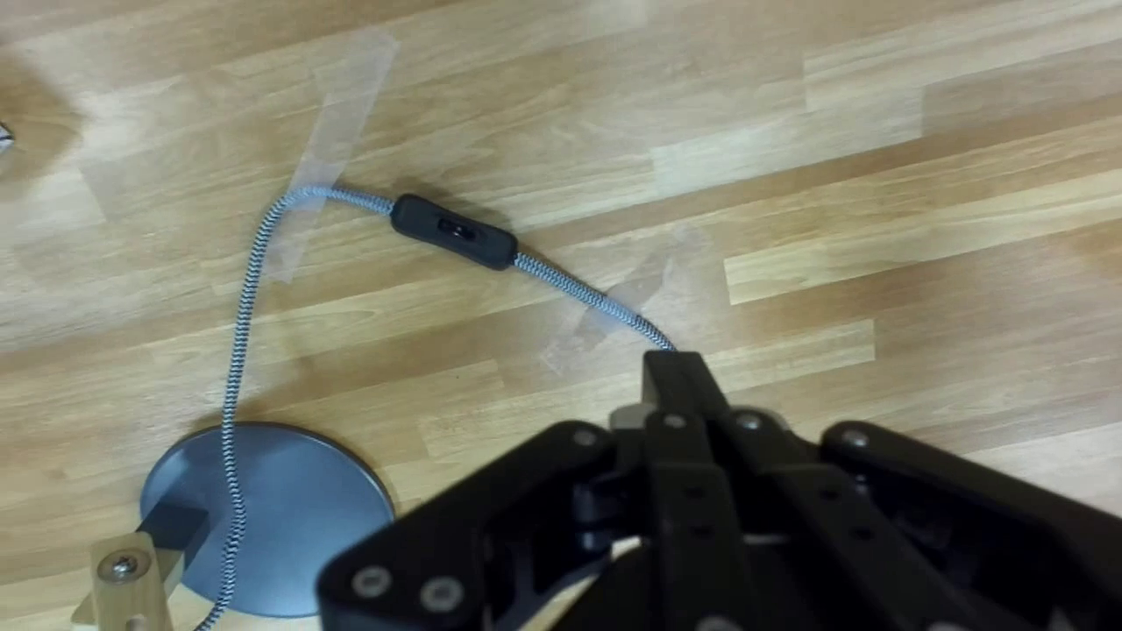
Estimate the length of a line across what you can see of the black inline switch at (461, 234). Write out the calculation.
True size ≈ 5.9 cm
Opposite edges: (393, 208), (514, 256)
Size in pixels = √((514 − 393)² + (256 − 208)²) = 130 px
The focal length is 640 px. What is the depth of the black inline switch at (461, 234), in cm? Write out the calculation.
Distance from the camera = focal length × true size / size in pixels = 640 × 5.9 / 130 = 29.0 cm
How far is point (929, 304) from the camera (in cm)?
34.6
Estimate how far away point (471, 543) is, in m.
0.092
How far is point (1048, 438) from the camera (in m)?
0.394
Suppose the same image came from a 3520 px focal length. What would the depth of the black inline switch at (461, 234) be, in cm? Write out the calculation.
Distance from the camera = focal length × true size / size in pixels = 3520 × 5.9 / 130 = 159.8 cm
